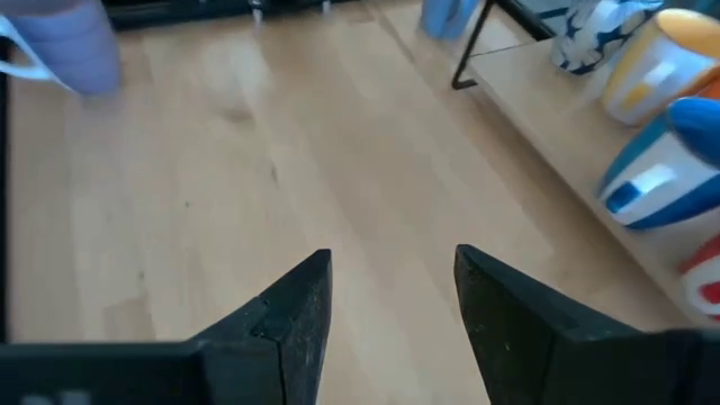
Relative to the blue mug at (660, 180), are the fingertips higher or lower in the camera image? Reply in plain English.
The fingertips are lower in the camera image.
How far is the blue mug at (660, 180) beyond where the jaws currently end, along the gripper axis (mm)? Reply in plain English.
The forward offset of the blue mug at (660, 180) from the gripper's fingertips along the tool axis is 178mm.
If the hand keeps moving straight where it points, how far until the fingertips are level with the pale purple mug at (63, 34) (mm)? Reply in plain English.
Counting only the direction the gripper points, the pale purple mug at (63, 34) is ahead of the jaw tips by 279mm.
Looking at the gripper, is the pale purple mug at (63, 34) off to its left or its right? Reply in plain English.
To reach the pale purple mug at (63, 34), the hand has to go left.
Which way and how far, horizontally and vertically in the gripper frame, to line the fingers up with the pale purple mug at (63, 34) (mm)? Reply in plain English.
The in-plane displacement from the gripper axis to the pale purple mug at (63, 34) amounts to 289mm left and 84mm up.
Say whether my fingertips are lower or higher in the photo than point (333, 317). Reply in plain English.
In the photo, the fingertips appear higher than point (333, 317).
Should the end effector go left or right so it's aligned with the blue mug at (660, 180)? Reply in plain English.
Measured against the claw, the blue mug at (660, 180) lies right.
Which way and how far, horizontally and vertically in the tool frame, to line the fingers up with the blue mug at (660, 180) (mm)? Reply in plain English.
To center the blue mug at (660, 180) on the tool axis, the gripper moves 225mm right and 28mm down.
